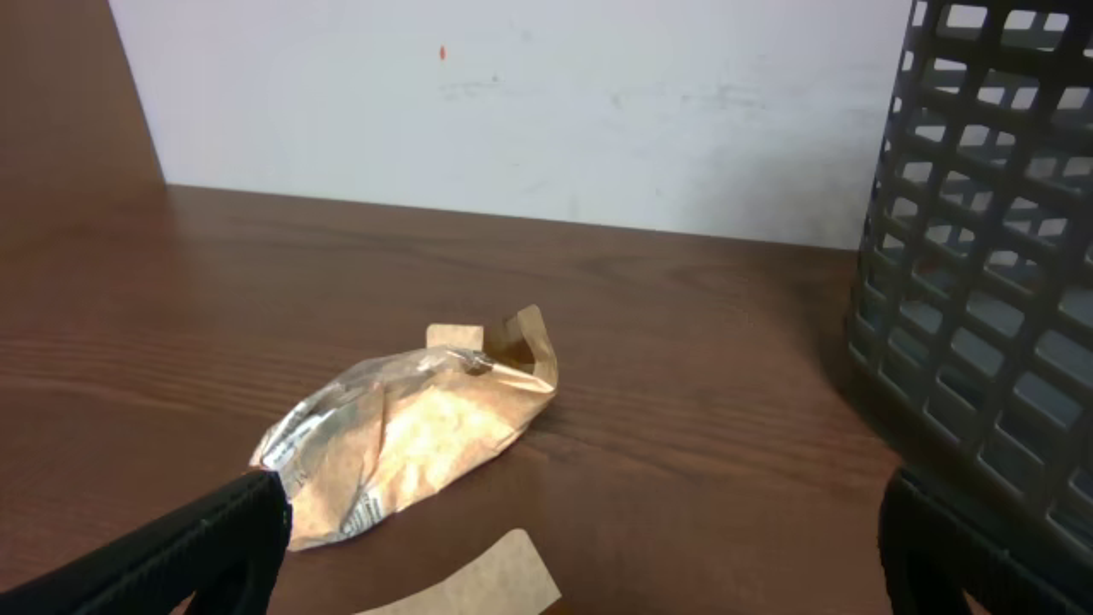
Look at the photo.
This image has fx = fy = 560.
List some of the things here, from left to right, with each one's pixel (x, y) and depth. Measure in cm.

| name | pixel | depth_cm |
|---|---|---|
| crumpled plastic paper bag | [385, 436] | 29.3 |
| dark gray plastic basket | [972, 304] | 28.6 |

